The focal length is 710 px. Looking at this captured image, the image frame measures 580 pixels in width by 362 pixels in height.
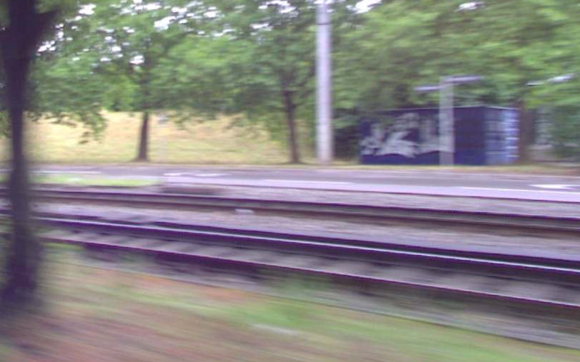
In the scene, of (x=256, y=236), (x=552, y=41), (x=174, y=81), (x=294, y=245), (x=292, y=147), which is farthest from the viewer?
(x=292, y=147)

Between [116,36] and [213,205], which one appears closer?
[213,205]

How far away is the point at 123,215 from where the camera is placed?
1307cm

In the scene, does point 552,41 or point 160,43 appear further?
point 160,43

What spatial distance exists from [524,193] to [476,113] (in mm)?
16285

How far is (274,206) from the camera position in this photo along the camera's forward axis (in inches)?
608

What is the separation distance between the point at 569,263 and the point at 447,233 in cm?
273

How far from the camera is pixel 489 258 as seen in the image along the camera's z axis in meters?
8.82

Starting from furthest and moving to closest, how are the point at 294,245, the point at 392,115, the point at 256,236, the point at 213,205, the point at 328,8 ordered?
the point at 392,115 > the point at 328,8 > the point at 213,205 > the point at 256,236 > the point at 294,245

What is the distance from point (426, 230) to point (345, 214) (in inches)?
66.2

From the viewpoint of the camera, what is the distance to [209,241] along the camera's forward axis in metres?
10.1

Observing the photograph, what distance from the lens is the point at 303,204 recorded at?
15104 millimetres

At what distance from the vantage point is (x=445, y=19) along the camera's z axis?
1031 inches

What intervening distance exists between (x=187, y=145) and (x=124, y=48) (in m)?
13.3

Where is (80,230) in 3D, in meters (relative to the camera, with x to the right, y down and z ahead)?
(-3.43, 0.82, 11.38)

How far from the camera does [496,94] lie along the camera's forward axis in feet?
136

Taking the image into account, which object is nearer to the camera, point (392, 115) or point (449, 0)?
point (449, 0)

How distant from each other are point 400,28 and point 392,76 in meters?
3.36

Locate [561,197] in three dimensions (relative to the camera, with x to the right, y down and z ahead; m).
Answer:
(5.45, 0.29, 16.07)

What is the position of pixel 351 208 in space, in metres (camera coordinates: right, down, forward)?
(1.15, 0.51, 14.60)

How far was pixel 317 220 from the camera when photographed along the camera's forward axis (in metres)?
12.4

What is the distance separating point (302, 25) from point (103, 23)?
32.9 ft

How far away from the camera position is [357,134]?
43464mm
